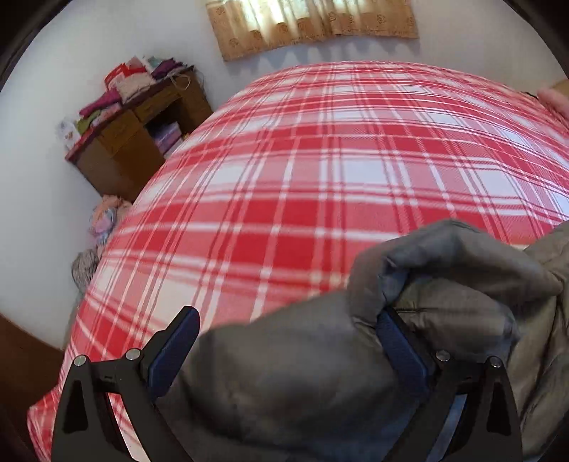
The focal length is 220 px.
Relative to the camera, the brown wooden desk near <135, 135> sits at a depth of 102 cm.
The camera is separated from the grey padded jacket near <319, 373> by 9 cm.
Out of the surface at <354, 241> and the surface at <408, 134>, the one further from the camera is the surface at <408, 134>.
The surface at <163, 169> lies at roughly 37 cm from the camera.
Relative to the camera, the surface at <265, 182> sits at a depth of 24 cm.
In this image, the depth of the surface at <260, 267> is roughly 17 cm.
The camera is separated from the surface at <124, 152> by 97 cm.
